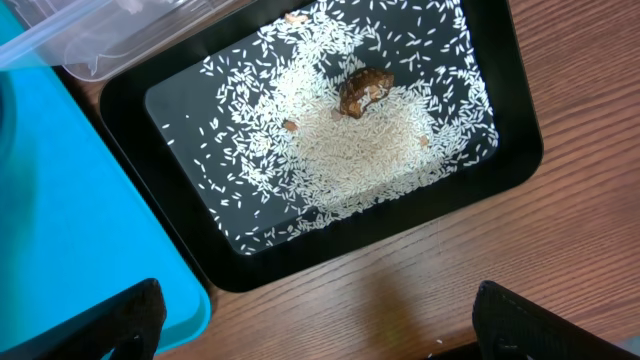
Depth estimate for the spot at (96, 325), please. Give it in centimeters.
7 centimeters.
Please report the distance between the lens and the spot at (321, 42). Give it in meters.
0.24 meters.
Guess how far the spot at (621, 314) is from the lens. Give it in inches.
13 inches.
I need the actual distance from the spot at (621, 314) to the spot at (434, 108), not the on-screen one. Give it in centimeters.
29 centimeters.
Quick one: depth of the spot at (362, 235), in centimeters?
27 centimeters.
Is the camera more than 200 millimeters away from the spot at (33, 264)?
Yep.
